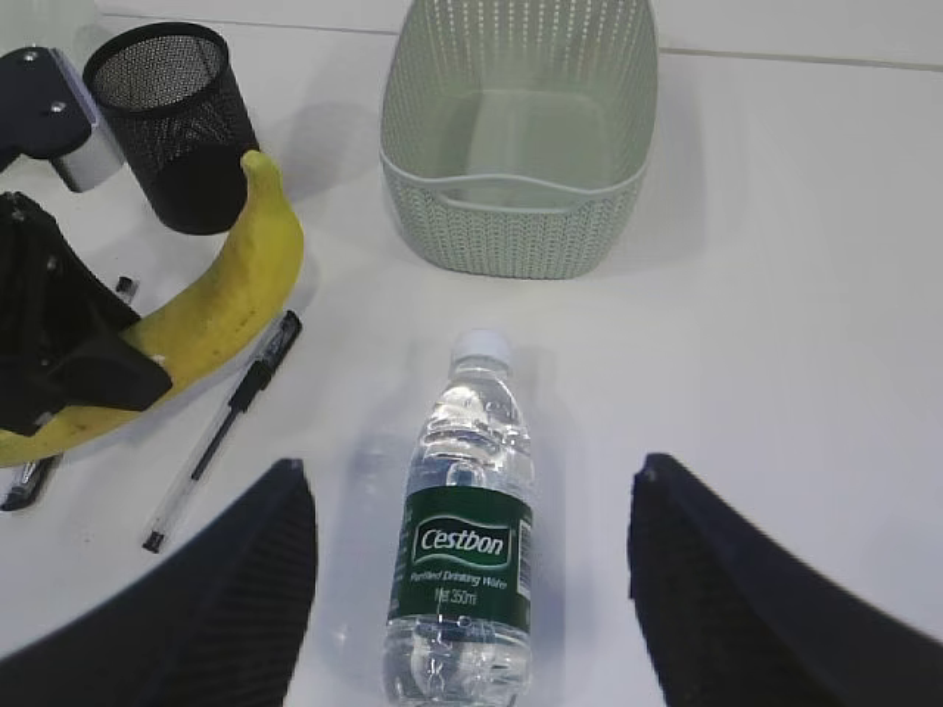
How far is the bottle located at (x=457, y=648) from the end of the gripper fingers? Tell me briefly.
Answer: The straight-line distance between the gripper tips and the bottle located at (x=457, y=648) is 190 millimeters.
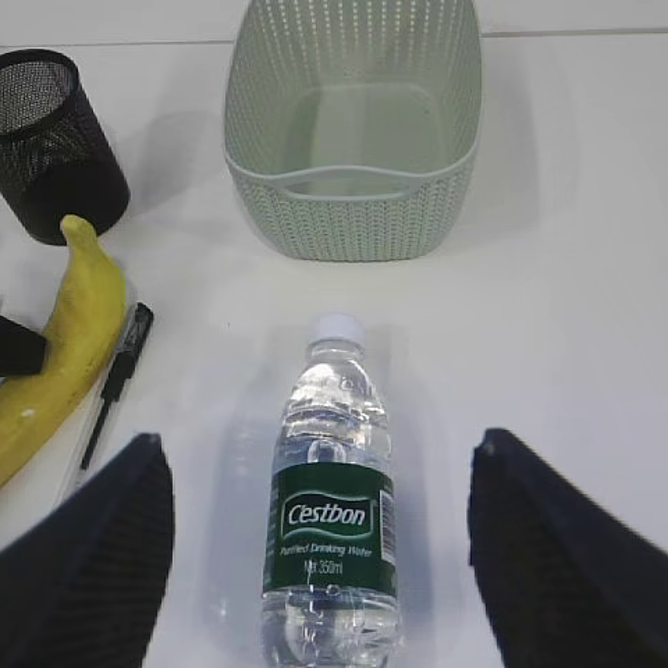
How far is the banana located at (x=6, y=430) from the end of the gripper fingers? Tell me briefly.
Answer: The straight-line distance between the gripper tips and the banana located at (x=6, y=430) is 307 millimeters.
